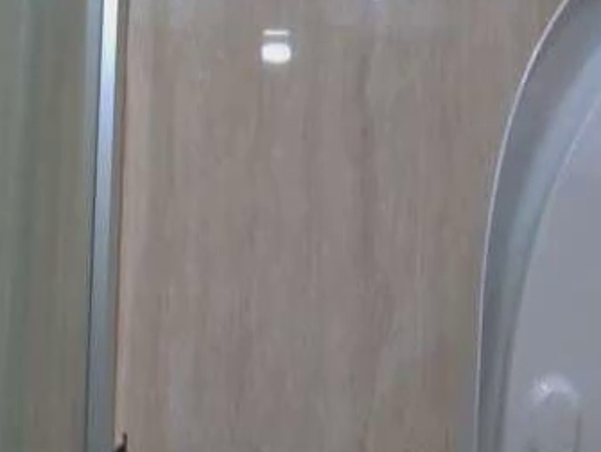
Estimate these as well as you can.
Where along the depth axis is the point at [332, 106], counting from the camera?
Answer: 34 in
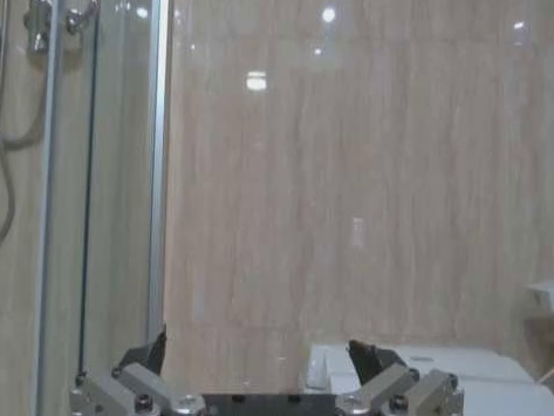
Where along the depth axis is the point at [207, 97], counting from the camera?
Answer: 40 in
